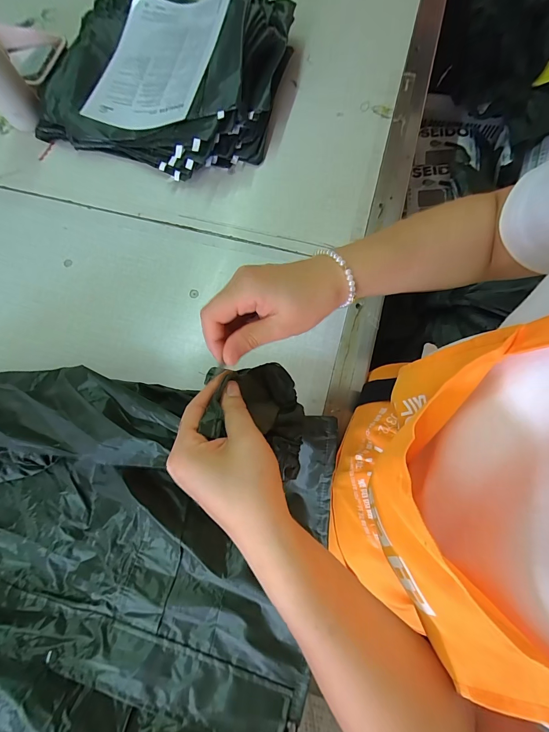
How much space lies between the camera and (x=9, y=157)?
581 millimetres

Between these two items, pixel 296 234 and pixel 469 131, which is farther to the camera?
pixel 469 131

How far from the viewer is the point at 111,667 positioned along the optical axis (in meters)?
0.404

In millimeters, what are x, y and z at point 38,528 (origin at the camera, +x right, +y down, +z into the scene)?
(-318, 217, 443)

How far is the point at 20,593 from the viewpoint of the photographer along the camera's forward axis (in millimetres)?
427

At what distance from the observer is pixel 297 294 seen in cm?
24.3

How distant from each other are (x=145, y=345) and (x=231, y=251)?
0.202 meters

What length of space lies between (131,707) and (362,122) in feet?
3.073

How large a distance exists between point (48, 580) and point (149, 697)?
7.40 inches

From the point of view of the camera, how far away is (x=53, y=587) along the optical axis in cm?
42.9

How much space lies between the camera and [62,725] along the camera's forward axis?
1.242 feet

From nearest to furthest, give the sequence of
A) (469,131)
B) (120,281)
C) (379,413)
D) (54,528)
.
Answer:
(379,413), (54,528), (120,281), (469,131)

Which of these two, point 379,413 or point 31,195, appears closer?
point 379,413

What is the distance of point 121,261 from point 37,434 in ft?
0.982

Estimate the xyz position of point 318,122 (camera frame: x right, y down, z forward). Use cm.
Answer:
(7.9, -43.8, 57.6)

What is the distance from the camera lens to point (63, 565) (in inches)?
17.16

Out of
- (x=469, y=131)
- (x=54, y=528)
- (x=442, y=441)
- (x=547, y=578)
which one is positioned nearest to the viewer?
(x=547, y=578)

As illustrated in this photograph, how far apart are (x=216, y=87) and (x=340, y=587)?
65.9 cm

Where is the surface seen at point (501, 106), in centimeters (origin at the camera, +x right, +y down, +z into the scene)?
(76.5, -88.0, 109.5)

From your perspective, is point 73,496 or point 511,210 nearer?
point 511,210

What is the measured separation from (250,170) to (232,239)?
0.453 ft

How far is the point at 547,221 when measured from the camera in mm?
242

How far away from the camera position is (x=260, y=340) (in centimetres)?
24.9
